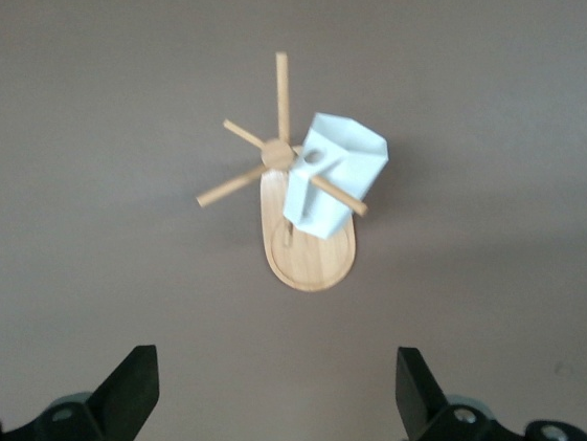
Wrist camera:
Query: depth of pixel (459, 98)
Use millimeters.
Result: roughly 589 mm
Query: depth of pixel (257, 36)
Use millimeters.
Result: roughly 608 mm
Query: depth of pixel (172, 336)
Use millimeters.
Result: roughly 663 mm
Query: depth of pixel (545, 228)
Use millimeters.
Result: roughly 594 mm
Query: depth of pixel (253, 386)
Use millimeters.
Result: roughly 658 mm
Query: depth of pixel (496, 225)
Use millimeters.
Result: roughly 600 mm
